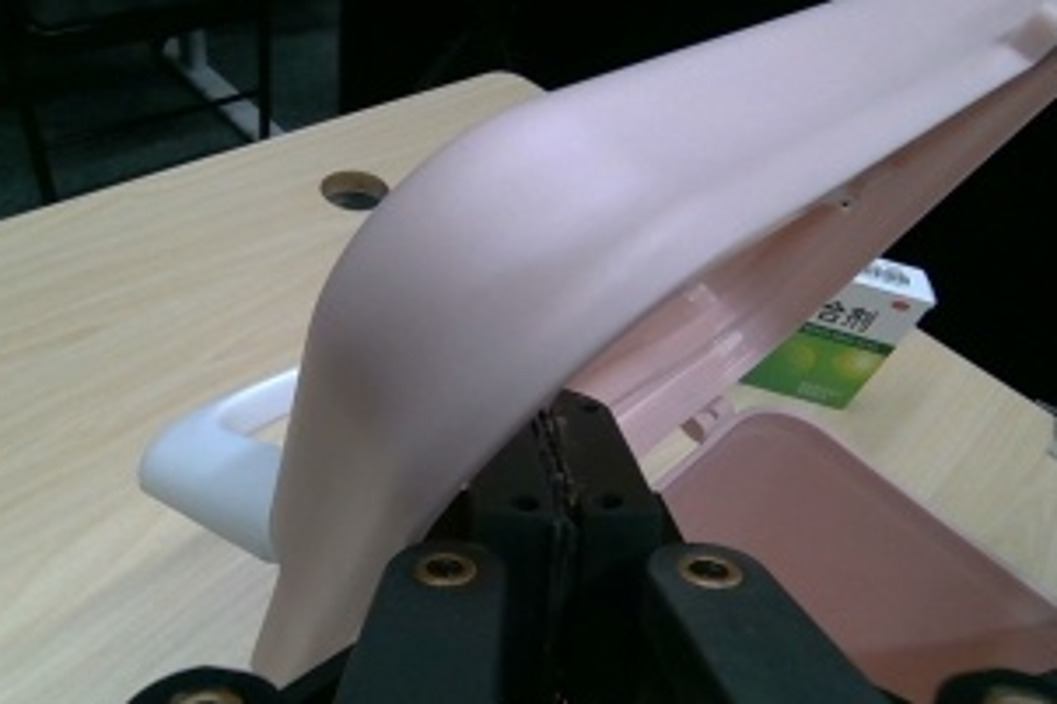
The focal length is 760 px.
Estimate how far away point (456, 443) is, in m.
0.08
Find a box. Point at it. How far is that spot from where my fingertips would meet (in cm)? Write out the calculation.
Where the fingertips would meet: at (537, 456), depth ~ 11.2 cm
Box: at (820, 366), depth ~ 45.4 cm
Ahead = object depth - fingertip depth = 45.4 - 11.2 = 34.2 cm
Right of the fingertips ~ 20.3 cm
Down from the fingertips ~ -3.4 cm
Total distance = sqrt(ahead**2 + right**2 + down**2) = sqrt(34.2**2 + 20.3**2 + (-3.4)**2) = 39.9 cm
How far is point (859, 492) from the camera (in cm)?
27.6
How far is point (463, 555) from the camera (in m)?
0.07
